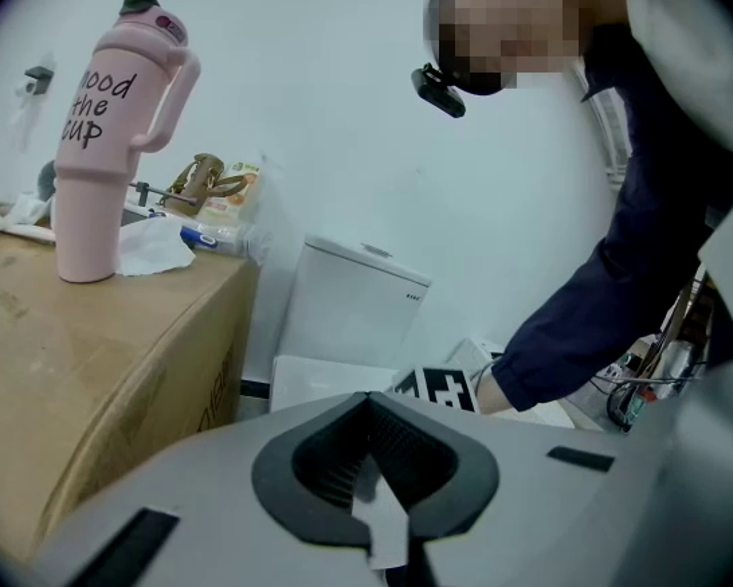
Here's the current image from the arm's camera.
the point at (471, 231) or the point at (492, 301) in front: The point at (471, 231)
est. distance the point at (492, 301) to the point at (435, 398): 98 centimeters
estimated depth of the point at (232, 282): 26 centimeters
the point at (520, 200) distance from lens: 81 centimeters
measured depth of the point at (514, 194): 79 centimeters
farther from camera (the point at (500, 392) vs the point at (435, 398)): The point at (500, 392)
